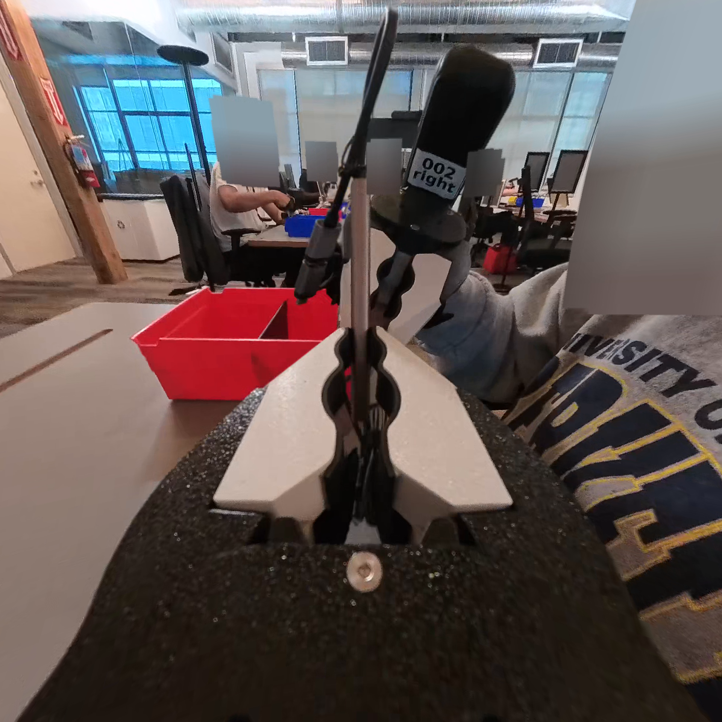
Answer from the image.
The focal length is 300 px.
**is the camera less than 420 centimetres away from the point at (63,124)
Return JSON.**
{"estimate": true}

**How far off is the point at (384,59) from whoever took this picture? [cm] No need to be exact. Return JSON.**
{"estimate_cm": 9}

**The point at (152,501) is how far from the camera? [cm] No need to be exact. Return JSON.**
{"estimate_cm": 6}

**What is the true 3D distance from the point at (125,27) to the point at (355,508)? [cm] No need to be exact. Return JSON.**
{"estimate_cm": 566}

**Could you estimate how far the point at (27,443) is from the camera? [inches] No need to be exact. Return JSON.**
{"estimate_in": 14}

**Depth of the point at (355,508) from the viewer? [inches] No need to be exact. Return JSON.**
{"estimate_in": 6}

